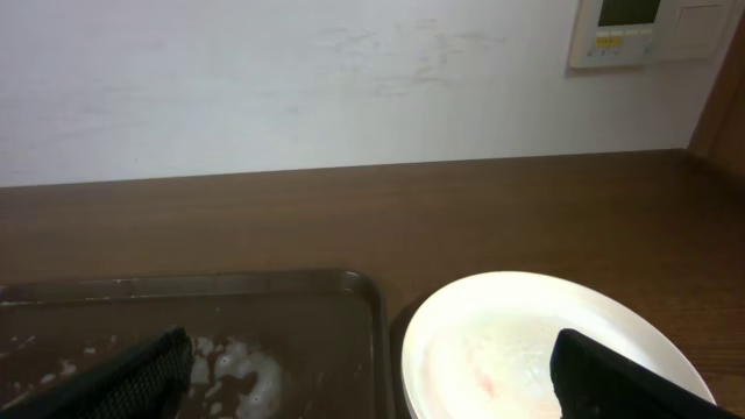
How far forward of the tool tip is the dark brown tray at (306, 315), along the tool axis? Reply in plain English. 198 mm forward.
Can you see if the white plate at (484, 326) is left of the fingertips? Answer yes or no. No
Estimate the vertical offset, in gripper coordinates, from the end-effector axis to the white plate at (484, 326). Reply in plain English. For the arm to point straight at the white plate at (484, 326), its up/down shift in the gripper's own frame is 149 mm down.
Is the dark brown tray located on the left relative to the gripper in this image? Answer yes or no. Yes
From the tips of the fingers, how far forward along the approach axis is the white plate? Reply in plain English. About 174 mm along the axis.
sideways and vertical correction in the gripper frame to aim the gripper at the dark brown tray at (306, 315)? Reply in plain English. It's 58 mm left and 159 mm down in the gripper's frame.
